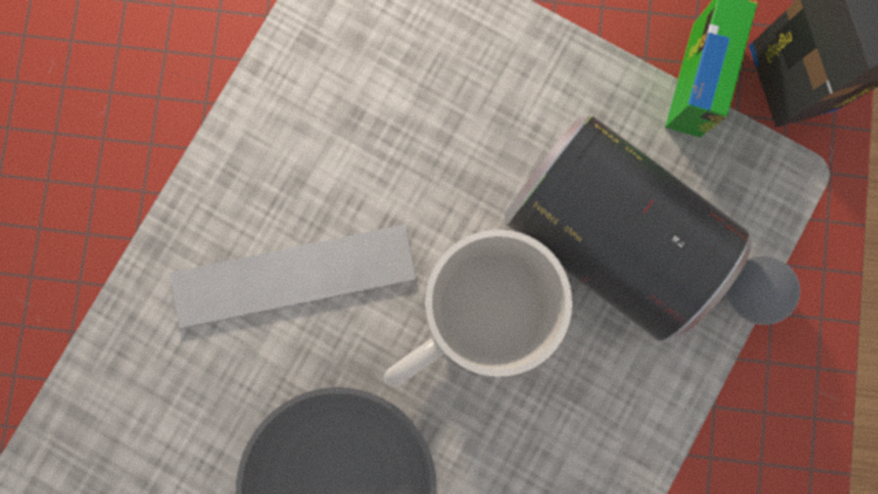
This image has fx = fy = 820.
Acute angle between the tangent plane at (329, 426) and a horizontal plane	29 deg
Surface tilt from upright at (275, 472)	55 deg
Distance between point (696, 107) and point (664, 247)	0.086 m
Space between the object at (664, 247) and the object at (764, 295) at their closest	0.009 m
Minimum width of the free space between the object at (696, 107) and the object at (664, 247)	0.034 m
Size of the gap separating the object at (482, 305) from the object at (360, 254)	0.014 m
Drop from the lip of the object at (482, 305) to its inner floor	0.060 m
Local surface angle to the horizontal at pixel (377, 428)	33 deg
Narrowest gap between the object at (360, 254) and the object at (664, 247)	0.058 m
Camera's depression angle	84 deg
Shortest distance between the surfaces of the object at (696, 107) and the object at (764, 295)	0.075 m
